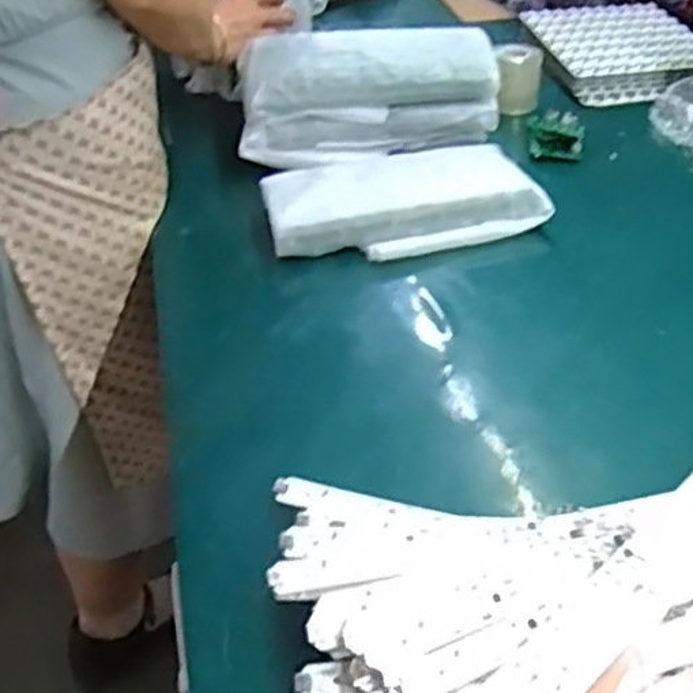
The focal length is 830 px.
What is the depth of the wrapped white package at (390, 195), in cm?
75.9
